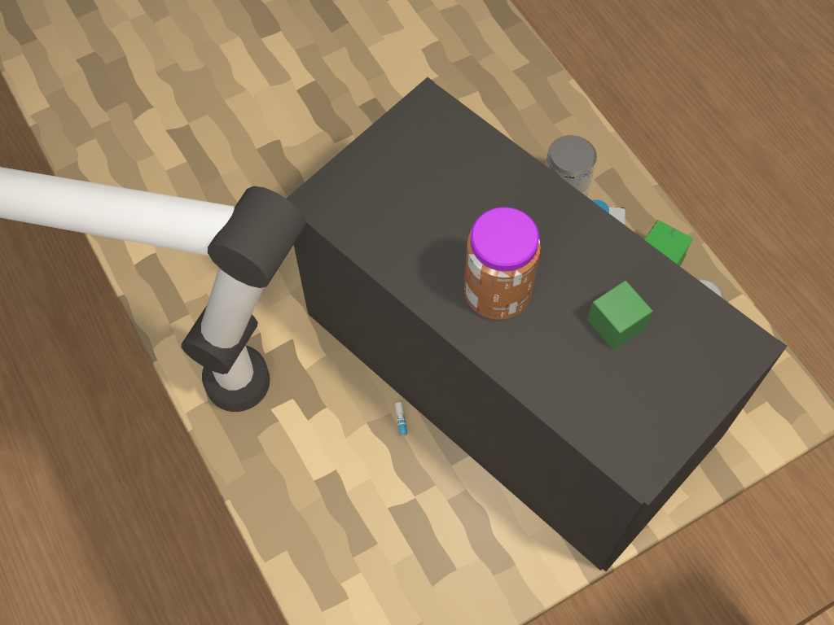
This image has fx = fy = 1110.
> dist the jar @ 501,263 to the point at 474,443 in meters?
0.4
> What distance separates the jar @ 501,263 from the camera in meters?
1.1
> Which one is closer up, the block @ 619,315 or the battery @ 401,419?
block
